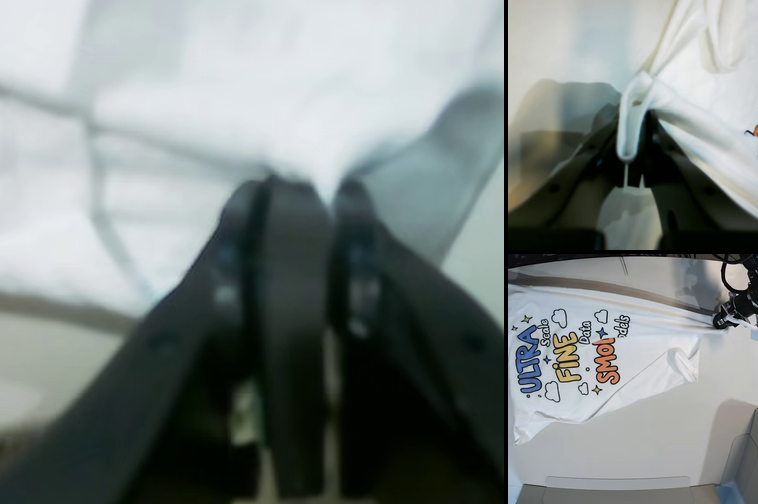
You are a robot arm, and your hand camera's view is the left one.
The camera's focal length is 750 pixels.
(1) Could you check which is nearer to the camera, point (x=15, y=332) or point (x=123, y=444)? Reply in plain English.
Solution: Point (x=123, y=444), I think.
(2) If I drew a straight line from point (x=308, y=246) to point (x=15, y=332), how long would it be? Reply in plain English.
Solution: approx 13.6 cm
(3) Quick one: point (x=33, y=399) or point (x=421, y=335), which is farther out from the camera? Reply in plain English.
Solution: Point (x=33, y=399), I'd say.
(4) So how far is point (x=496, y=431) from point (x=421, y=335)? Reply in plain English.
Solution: About 1.9 cm, straight-line.
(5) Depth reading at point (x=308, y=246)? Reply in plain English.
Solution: Approximately 10.2 cm.
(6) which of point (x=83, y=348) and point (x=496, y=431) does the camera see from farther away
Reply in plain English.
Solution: Point (x=83, y=348), I'd say.
